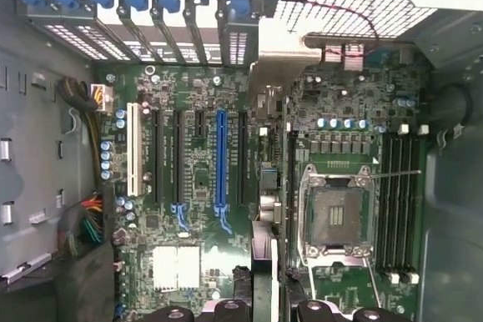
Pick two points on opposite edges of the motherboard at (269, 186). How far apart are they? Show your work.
Actual size: about 30.7 cm
Opposite edges: (114, 190), (423, 183)
Apparent size = sqrt((423 - 114)^2 + (190 - 183)^2) = 309 px
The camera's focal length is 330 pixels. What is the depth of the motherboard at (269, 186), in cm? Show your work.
Distance from the camera = focal length * actual size / apparent size = 330 * 30.7 / 309 = 32.8 cm
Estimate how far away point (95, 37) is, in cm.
23.6
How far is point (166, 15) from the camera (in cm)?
20.6
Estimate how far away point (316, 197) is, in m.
0.33
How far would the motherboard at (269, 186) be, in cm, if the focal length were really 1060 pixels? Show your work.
Distance from the camera = focal length * actual size / apparent size = 1060 * 30.7 / 309 = 105.3 cm
